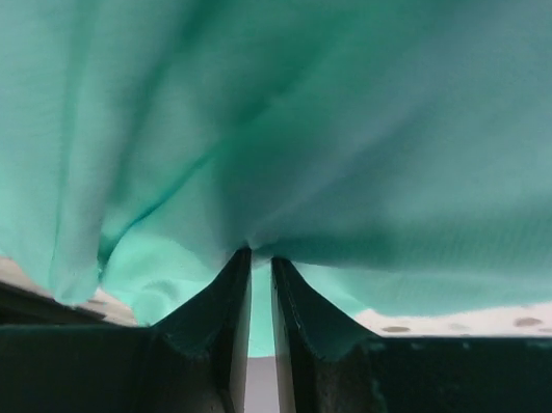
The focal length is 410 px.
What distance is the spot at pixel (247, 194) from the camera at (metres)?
It's roughly 0.133 m from the lens.
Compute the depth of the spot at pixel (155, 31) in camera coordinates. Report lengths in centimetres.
Close to 8.9 cm.
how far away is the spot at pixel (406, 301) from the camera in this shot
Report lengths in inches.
It's about 6.8 in away.
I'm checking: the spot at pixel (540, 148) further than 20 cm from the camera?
no
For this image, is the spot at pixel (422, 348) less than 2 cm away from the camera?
no
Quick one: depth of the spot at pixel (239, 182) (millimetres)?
The camera is 129 mm from the spot at pixel (239, 182).
